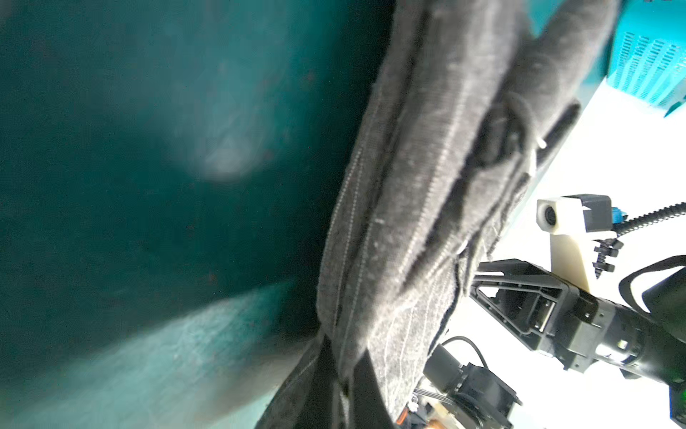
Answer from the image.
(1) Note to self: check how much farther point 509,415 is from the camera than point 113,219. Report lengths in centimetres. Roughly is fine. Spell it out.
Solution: thirty-five centimetres
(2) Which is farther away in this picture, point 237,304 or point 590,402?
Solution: point 590,402
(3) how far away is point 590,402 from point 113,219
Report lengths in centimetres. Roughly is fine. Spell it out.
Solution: eighty-six centimetres
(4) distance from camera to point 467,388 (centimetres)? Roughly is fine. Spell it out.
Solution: forty-three centimetres
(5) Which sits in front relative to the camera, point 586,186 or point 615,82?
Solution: point 615,82
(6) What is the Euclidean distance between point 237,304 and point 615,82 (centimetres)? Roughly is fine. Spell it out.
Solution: sixty-three centimetres
